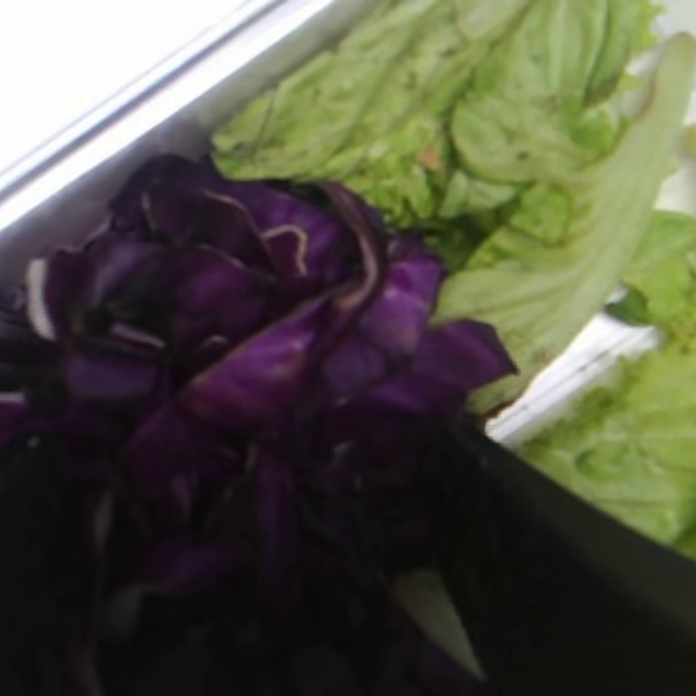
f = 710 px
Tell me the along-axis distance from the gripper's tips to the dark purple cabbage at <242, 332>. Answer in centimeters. approximately 1.0 centimetres
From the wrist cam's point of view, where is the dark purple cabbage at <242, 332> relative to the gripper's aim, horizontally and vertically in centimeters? left 0.1 centimetres, then up 2.3 centimetres
